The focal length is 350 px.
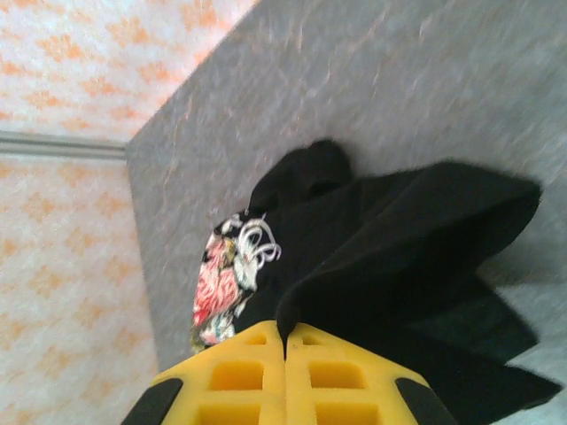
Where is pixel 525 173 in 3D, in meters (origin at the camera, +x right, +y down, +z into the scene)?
(0.159, -0.024, 0.229)

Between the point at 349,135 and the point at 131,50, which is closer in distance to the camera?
the point at 349,135

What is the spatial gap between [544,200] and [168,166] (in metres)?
0.526

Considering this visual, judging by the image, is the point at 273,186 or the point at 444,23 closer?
the point at 444,23

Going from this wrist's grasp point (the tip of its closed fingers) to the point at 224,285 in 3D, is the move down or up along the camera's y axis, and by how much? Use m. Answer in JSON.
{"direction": "down", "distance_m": 0.062}

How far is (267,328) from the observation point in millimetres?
85

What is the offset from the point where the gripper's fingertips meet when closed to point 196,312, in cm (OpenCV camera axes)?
(-12.9, 11.1, 39.6)

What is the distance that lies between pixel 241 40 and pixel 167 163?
0.254 metres

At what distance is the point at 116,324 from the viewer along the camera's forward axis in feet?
2.240

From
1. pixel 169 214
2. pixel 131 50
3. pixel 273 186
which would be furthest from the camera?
pixel 169 214

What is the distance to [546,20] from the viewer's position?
21.8cm

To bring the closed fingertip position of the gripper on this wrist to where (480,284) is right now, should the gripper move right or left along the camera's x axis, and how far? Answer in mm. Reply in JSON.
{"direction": "right", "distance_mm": 139}

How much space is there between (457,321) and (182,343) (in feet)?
1.566

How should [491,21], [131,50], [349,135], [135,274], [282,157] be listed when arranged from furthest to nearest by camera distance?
[135,274], [131,50], [282,157], [349,135], [491,21]

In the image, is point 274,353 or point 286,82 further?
point 286,82

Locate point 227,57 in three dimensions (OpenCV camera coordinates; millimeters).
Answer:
(-80, -204, 460)

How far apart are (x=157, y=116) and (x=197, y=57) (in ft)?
0.523

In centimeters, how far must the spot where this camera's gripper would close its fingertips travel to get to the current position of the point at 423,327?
18.6

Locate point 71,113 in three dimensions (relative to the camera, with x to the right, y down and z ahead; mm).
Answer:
(-381, -169, 605)

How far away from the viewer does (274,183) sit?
1.182 feet

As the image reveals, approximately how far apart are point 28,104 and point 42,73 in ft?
0.319

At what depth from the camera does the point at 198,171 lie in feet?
1.722

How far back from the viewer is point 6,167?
2.063 feet

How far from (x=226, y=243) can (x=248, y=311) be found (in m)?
0.094

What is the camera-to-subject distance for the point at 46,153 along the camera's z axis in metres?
0.669

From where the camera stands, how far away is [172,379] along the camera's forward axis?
63mm

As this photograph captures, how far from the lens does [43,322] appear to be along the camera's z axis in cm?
60.6
